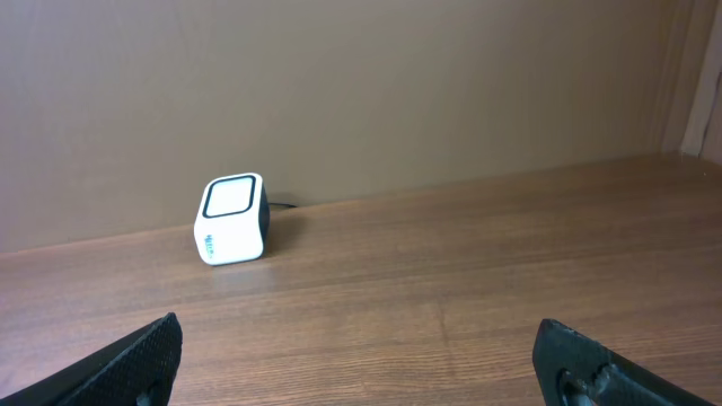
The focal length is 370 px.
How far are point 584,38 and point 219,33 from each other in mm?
540

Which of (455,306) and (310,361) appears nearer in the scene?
(310,361)

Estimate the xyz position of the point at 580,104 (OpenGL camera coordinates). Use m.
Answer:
(0.357, 0.156, -0.582)

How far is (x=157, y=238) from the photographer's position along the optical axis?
613 mm

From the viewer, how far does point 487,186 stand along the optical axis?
1.976 feet

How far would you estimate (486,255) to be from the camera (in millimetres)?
433

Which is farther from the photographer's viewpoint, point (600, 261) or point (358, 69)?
point (358, 69)

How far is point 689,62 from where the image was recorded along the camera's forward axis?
1.837 ft

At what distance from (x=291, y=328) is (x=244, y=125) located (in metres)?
0.347

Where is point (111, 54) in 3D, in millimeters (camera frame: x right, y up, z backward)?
(-363, 217, -534)

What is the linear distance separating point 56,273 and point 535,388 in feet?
2.167

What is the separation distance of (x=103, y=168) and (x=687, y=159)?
95.6cm

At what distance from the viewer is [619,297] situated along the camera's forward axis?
342 millimetres

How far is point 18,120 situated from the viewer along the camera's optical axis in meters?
0.569

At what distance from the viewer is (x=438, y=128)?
0.593 m

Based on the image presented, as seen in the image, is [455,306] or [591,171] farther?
[591,171]

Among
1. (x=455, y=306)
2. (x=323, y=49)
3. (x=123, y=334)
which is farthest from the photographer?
(x=323, y=49)

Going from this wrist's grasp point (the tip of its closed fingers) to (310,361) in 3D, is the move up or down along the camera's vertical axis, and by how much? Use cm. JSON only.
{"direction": "down", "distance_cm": 10.9}

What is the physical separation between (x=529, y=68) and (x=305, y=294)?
47.0 centimetres

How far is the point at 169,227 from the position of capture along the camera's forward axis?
25.54 inches

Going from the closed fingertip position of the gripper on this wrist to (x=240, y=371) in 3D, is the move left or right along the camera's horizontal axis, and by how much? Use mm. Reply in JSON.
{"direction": "left", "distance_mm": 106}

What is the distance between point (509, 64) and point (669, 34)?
239mm

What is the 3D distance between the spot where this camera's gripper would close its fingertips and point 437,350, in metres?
0.255

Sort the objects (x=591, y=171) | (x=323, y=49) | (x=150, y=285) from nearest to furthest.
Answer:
(x=150, y=285), (x=323, y=49), (x=591, y=171)

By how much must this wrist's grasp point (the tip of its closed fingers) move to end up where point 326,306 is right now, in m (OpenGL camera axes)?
(-0.033, -0.078, -0.301)

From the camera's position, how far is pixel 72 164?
601 mm

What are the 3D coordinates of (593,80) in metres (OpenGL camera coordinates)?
(0.370, 0.190, -0.568)
